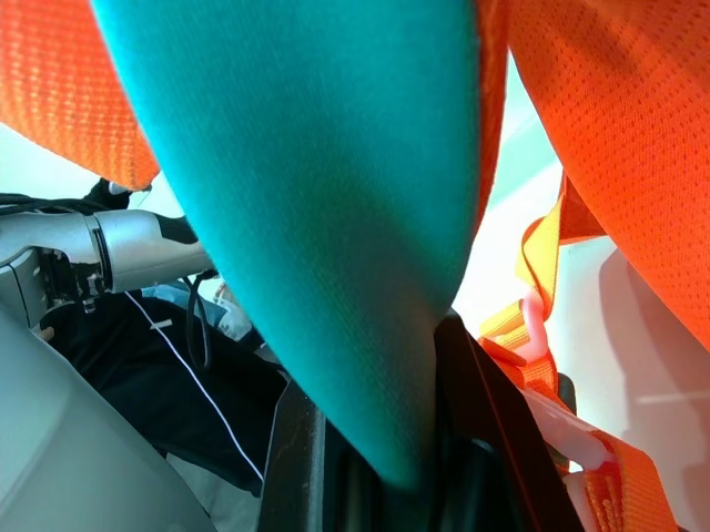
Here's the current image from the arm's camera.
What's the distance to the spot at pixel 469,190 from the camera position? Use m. 0.060 m or so.
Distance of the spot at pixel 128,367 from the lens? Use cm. I'd estimate 85.4 cm.
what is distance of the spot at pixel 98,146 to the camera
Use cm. Roughly 6.6 cm from the viewpoint.
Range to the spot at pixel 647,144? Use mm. The depth is 99 mm.
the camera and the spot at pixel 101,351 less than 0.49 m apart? Nope
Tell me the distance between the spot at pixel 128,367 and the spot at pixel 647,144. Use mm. Roughly 935 mm in a straight line.
